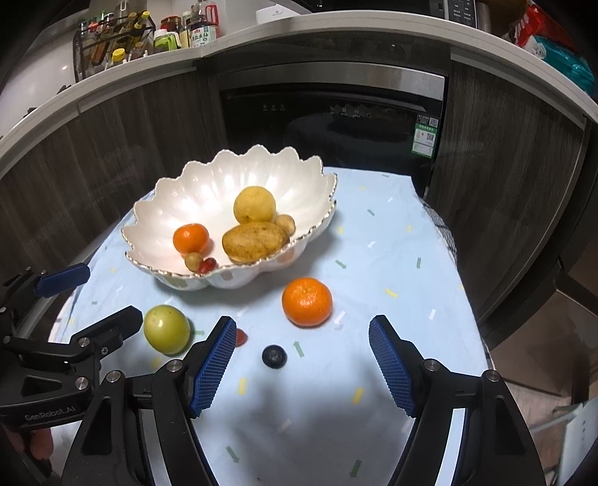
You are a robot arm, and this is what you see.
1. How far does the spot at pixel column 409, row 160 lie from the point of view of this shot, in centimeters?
40.9 cm
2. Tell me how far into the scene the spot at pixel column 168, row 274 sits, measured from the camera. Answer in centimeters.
17.0 cm
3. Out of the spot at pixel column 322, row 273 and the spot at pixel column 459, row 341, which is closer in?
the spot at pixel column 459, row 341
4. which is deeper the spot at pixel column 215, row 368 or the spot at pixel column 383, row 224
the spot at pixel column 383, row 224
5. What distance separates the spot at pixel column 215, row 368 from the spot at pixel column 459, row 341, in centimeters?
20.9 cm
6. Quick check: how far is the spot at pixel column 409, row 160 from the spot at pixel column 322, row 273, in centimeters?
33.3 cm
